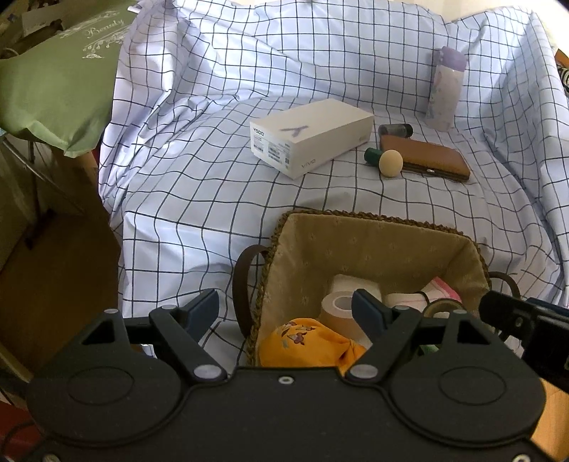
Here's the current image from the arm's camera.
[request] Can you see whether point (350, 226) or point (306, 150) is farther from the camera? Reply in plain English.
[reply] Point (306, 150) is further.
